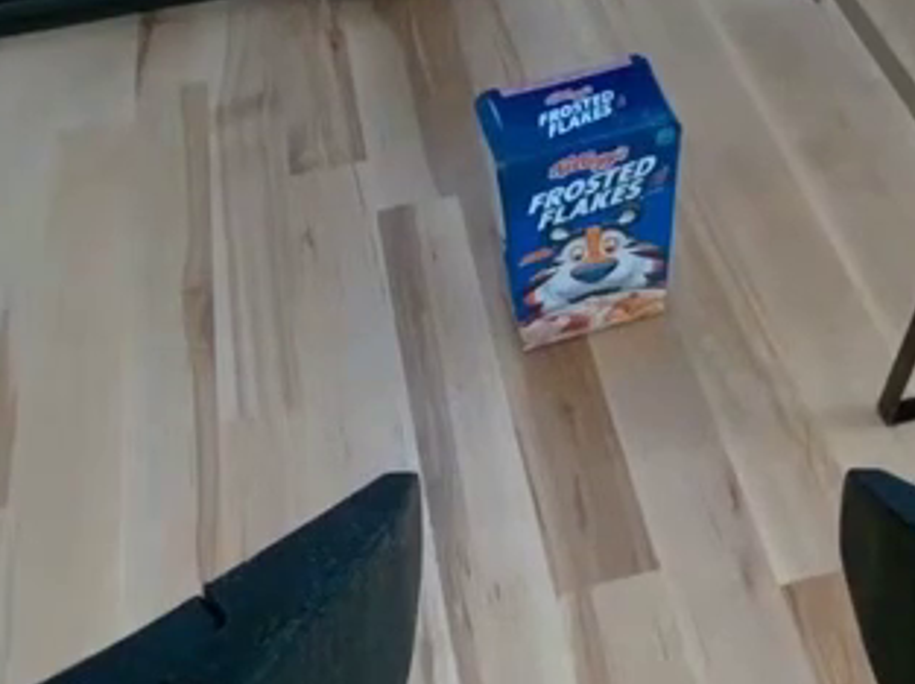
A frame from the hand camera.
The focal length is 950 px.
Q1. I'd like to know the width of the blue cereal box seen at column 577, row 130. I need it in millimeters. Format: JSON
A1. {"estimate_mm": 72}

